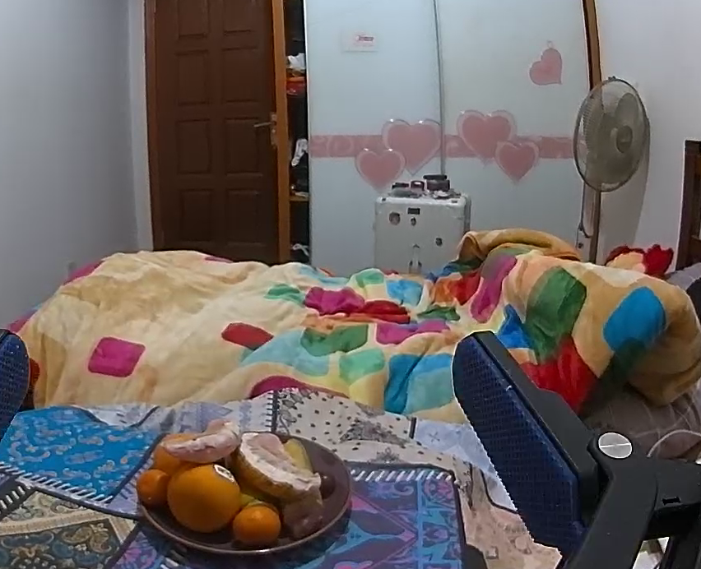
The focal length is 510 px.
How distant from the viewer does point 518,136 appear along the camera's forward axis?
7.183ft

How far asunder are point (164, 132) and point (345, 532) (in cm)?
284.4

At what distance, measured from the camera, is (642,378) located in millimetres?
733

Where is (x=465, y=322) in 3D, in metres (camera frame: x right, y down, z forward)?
(0.256, 0.089, 1.115)

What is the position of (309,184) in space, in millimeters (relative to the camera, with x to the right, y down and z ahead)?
(-183, -455, 2293)

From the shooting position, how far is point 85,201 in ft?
7.47

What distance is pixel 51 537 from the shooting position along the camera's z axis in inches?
13.80

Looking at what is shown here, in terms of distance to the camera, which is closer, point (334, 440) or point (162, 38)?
point (334, 440)

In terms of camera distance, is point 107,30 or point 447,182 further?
point 107,30

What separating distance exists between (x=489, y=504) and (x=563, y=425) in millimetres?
429

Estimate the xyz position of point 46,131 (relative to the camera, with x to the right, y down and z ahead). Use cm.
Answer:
(-131.3, -64.6, 185.7)

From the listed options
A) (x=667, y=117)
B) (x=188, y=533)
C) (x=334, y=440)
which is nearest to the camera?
(x=188, y=533)

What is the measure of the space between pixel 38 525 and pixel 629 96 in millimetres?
2069

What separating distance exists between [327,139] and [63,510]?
2.05 meters

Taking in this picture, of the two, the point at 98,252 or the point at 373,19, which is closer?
the point at 373,19

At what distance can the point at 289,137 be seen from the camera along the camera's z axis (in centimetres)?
220.2

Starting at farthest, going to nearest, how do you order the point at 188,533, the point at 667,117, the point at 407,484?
1. the point at 667,117
2. the point at 407,484
3. the point at 188,533

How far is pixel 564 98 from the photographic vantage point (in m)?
2.13

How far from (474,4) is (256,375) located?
6.641ft

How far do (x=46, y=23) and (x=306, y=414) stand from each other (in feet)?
6.92

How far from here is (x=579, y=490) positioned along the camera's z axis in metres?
0.08

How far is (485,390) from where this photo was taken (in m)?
0.12

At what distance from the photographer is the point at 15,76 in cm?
157.0
